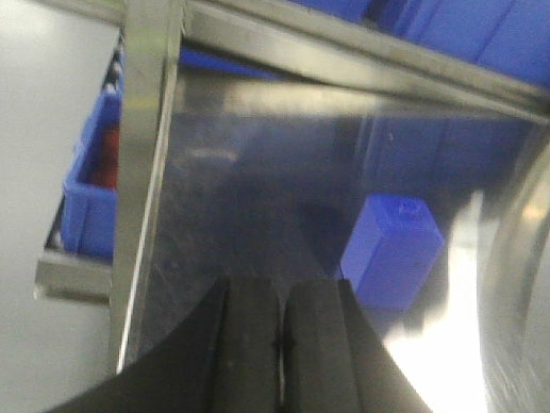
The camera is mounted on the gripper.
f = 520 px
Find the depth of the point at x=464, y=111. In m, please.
0.73 metres.
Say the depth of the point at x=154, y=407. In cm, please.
7 centimetres.
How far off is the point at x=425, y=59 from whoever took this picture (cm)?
73 centimetres.
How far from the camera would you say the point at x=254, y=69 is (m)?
0.67 metres.
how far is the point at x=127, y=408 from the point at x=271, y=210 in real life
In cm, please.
38 centimetres.
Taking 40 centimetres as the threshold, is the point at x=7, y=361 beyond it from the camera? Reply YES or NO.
YES.
